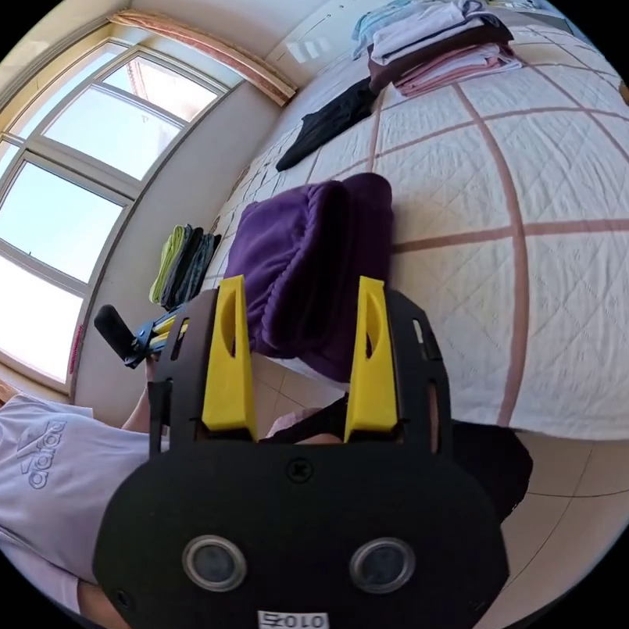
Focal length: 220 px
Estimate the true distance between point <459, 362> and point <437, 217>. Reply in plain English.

The estimated distance from point <437, 217> to point <459, 362> is 5.0in.

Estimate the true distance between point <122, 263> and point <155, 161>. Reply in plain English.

The estimated distance from point <155, 161> to point <122, 263> is 26.5in.

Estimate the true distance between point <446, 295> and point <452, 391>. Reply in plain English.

The estimated distance from point <452, 391> to point <446, 295> is 3.0in.

